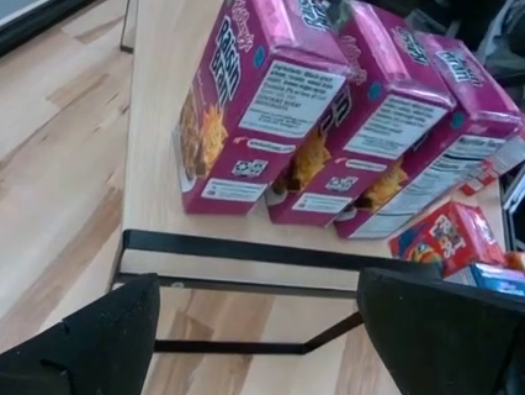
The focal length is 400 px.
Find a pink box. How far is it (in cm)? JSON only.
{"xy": [393, 100], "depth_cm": 18.5}
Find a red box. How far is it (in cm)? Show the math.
Pixel: (451, 241)
Edge pixels: (438, 209), (451, 273)
Span in the image = sqrt((451 - 438)^2 + (273 - 209)^2) = 65 px
True span ≈ 7.0 cm
Distance = focal length * true span / span in the image = 400 * 7.0 / 65 = 43.1 cm
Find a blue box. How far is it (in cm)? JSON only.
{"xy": [500, 279], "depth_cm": 37.1}
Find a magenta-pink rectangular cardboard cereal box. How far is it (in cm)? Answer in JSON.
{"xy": [270, 75], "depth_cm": 16.8}
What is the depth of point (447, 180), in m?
0.231
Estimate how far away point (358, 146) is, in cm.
21.0
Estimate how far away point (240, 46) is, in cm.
18.4
